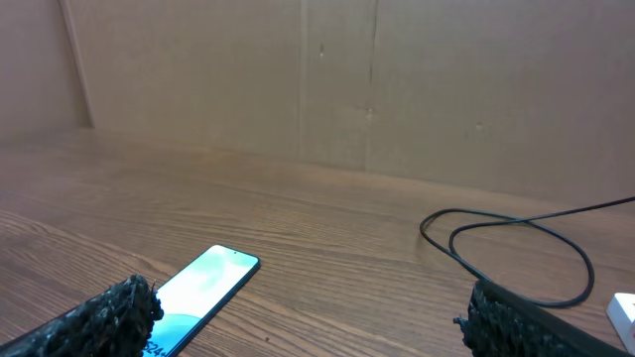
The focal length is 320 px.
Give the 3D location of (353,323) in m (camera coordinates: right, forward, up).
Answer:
(0.038, 0.313, -0.143)

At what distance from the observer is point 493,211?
1.651 feet

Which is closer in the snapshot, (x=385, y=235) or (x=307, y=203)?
(x=385, y=235)

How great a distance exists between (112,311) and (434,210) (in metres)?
0.493

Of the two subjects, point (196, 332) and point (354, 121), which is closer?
point (196, 332)

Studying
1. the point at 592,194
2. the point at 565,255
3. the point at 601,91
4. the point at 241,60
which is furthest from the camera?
the point at 241,60

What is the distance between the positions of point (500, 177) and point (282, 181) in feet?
1.278

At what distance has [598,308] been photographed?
32.6cm

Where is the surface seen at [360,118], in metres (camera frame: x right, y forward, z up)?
(0.088, 0.624, 0.113)

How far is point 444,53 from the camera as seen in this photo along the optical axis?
527 millimetres

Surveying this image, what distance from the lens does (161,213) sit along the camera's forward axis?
0.506 metres

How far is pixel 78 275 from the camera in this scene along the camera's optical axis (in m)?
0.377

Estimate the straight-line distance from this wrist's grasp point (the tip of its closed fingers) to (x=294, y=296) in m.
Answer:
0.269

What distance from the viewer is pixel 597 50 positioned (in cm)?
45.1

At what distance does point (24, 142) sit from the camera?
849 millimetres

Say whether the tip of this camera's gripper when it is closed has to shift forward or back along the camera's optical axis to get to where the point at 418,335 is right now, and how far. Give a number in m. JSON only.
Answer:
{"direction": "forward", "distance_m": 0.205}

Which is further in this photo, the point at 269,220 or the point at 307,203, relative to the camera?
the point at 307,203

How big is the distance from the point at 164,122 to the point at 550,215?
0.850m

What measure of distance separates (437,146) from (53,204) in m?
0.671

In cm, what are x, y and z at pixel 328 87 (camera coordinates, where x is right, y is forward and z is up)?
(2.7, 62.6, 17.4)

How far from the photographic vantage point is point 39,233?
0.458 m

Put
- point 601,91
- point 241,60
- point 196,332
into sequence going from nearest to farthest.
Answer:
point 196,332 → point 601,91 → point 241,60

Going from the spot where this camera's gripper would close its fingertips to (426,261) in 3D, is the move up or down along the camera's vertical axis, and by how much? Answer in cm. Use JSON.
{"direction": "down", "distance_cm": 6.9}

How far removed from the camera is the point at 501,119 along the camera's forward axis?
1.736 ft

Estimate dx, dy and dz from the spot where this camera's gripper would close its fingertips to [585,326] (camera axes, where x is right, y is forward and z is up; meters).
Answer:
(0.260, 0.211, -0.109)

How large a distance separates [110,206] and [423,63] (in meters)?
0.575

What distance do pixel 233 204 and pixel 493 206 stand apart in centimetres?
42.3
